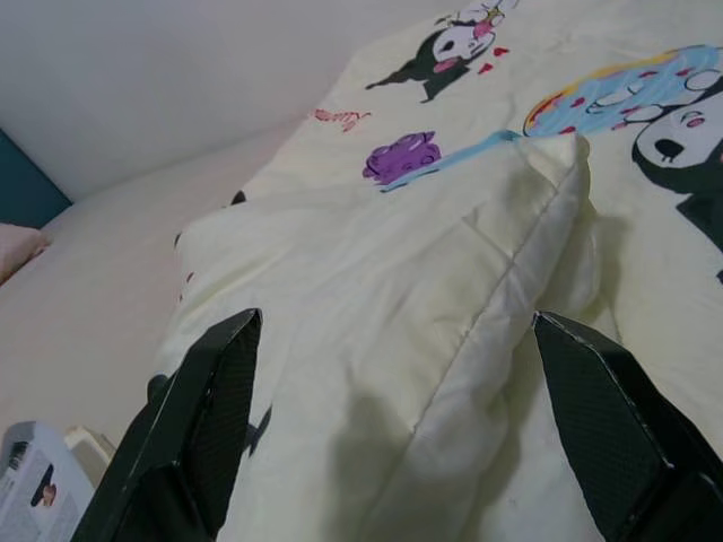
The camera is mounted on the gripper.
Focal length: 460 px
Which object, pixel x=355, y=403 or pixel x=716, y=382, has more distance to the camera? pixel x=716, y=382
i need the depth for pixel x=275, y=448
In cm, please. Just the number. 14.5
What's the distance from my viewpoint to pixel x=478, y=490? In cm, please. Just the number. 15.3
